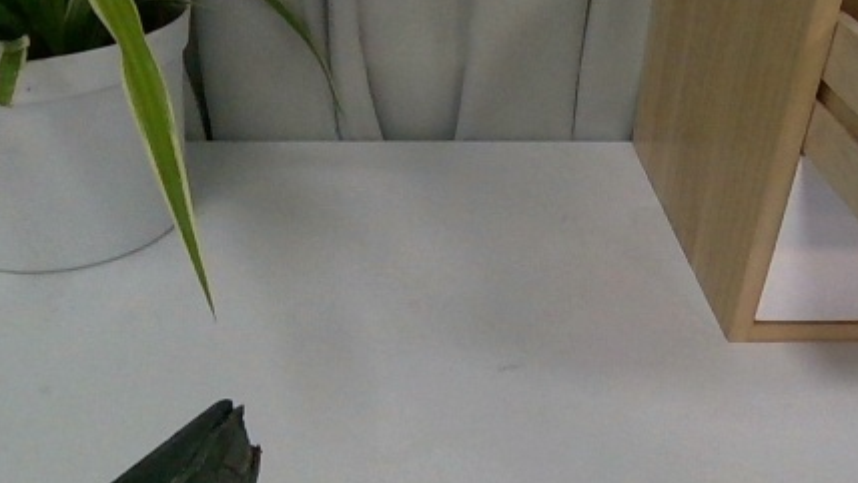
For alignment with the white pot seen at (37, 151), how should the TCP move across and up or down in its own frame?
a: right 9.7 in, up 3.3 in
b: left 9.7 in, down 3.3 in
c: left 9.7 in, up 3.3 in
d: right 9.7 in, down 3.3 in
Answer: b: left 9.7 in, down 3.3 in
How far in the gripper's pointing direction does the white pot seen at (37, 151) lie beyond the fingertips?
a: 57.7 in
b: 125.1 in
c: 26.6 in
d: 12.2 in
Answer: d: 12.2 in
